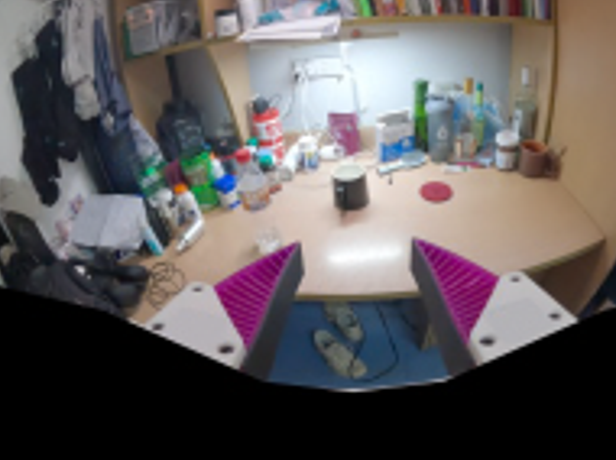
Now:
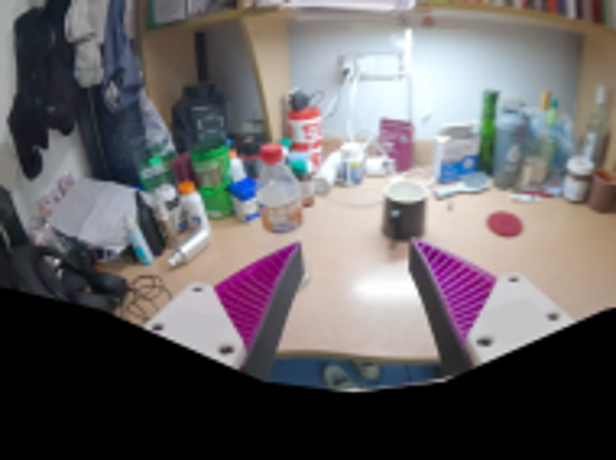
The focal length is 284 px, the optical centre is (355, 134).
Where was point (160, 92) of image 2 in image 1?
[144, 111]
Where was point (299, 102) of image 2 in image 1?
[261, 106]
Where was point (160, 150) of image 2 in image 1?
[152, 161]
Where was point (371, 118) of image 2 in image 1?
[321, 112]
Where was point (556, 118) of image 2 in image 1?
[482, 99]
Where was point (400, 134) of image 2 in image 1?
[346, 124]
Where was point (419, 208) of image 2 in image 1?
[361, 184]
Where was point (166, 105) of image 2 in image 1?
[151, 121]
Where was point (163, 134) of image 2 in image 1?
[153, 148]
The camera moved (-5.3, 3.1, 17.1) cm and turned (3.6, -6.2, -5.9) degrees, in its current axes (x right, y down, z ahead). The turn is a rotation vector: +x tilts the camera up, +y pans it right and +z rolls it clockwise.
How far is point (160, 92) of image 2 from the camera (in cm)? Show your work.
In image 1: (144, 111)
Lens distortion: too large to triangulate
Depth ≈ 74.5 cm
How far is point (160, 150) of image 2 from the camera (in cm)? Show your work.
In image 1: (152, 161)
Lens distortion: too large to triangulate
Depth ≈ 64.4 cm
